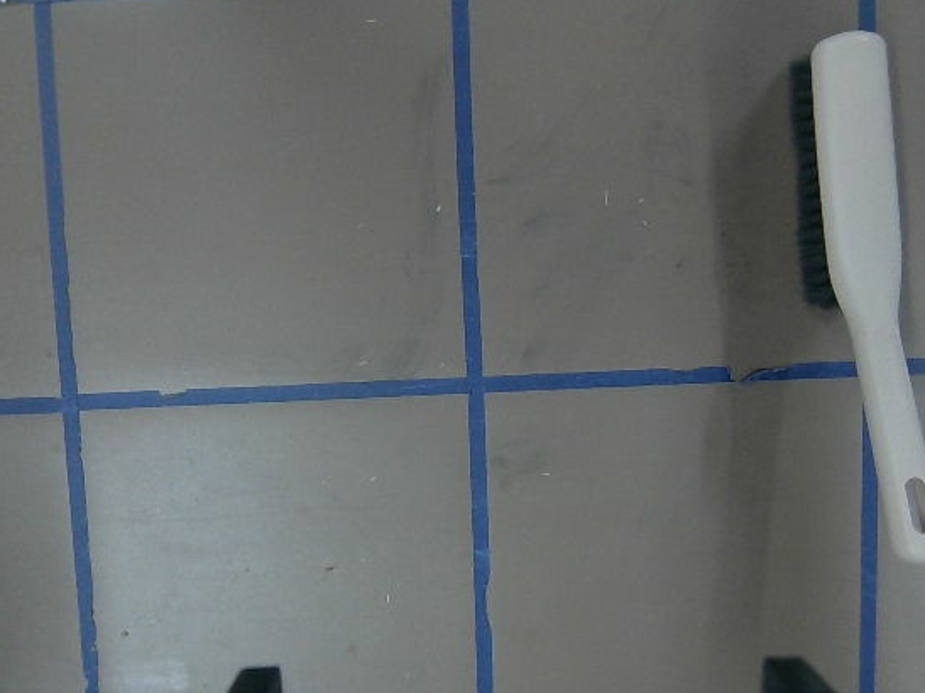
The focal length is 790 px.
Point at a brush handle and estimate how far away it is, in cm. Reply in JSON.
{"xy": [851, 87], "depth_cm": 41.1}
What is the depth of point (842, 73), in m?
0.41
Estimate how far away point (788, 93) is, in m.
0.46
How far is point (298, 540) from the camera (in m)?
0.48
